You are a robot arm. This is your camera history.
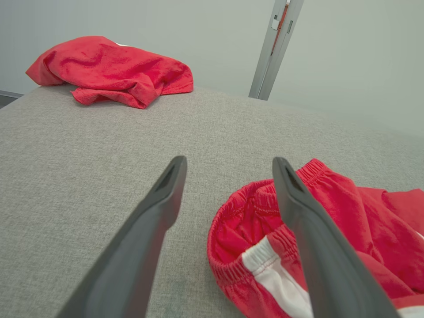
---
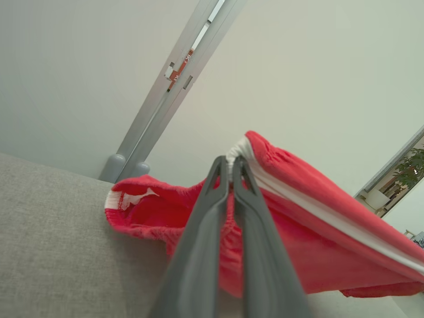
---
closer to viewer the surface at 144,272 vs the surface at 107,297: surface at 107,297
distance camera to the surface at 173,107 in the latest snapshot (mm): 534
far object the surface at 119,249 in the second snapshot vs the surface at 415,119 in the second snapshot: surface at 415,119 in the second snapshot
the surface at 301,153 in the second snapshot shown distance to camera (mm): 725
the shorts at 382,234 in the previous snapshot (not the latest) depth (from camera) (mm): 177
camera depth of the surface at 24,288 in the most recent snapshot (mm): 146
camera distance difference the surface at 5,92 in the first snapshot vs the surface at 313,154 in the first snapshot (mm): 517
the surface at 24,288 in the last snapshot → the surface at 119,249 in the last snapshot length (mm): 75
